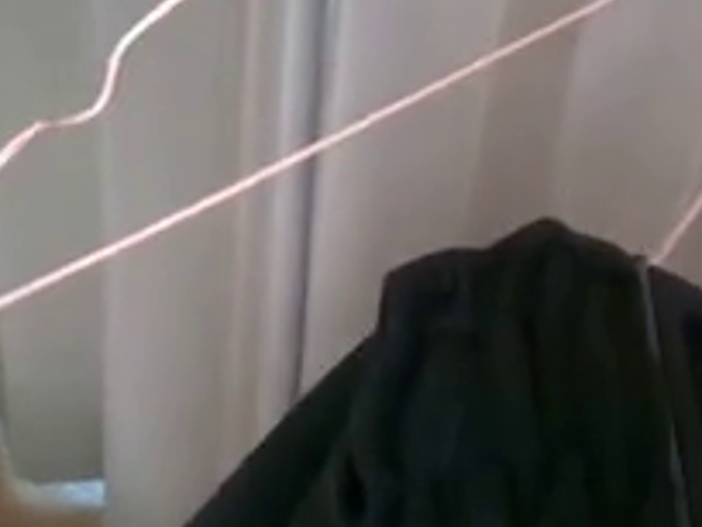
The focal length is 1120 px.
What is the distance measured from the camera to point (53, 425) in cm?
147.7

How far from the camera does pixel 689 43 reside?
2.476 feet

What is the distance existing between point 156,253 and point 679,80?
0.569 metres

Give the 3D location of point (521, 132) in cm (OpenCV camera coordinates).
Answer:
(13.0, -9.8, 84.4)

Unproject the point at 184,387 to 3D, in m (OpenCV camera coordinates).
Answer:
(-0.179, 0.138, 1.273)

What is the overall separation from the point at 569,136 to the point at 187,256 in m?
0.468

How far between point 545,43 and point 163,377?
64.2cm

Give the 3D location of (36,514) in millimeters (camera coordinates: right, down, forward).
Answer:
(-419, 343, 1574)

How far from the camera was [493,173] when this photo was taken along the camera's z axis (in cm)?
89.4

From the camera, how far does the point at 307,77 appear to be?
875mm

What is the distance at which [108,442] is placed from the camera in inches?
53.24

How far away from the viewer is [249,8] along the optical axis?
927 mm

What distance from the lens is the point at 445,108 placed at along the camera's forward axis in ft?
2.906

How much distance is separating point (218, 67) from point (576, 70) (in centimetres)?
34.4

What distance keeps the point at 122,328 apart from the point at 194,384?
10.5cm

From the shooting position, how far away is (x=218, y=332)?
3.961 ft

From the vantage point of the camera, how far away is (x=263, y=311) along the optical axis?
1047 millimetres
